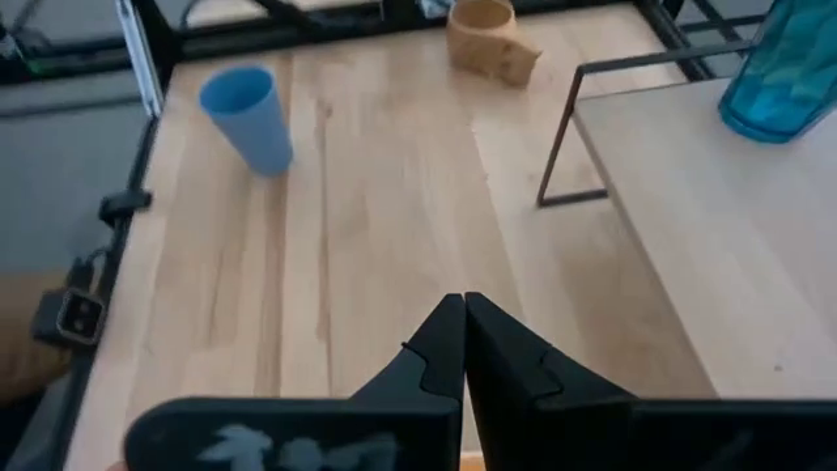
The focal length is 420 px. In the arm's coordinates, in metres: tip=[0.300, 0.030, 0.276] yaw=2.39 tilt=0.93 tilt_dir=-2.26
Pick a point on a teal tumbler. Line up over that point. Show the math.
Teal tumbler: pixel (780, 96)
Going straight down, the gripper lands at: (462, 442)
Offset right in the picture: about 0.226 m
Offset up in the picture: about 0.190 m
Picture right, in the arm's axes = (cos(yaw), sin(yaw)) = (cos(2.39), sin(2.39)) = (-0.731, 0.683)
Picture up, in the arm's axes = (-sin(yaw), cos(yaw)) = (-0.683, -0.731)
Move = offset right * picture right + offset up * picture up = 0.226 * (-0.731, 0.683) + 0.190 * (-0.683, -0.731) = (-0.295, 0.015) m
New position = tip + move = (0.300, 0.030) + (-0.295, 0.015) = (0.005, 0.045) m
Distance to move = sqrt((-0.295)^2 + 0.015^2) = 0.295 m
Lined up to begin with (within 0.02 m)? 0.295 >= 0.02, so no
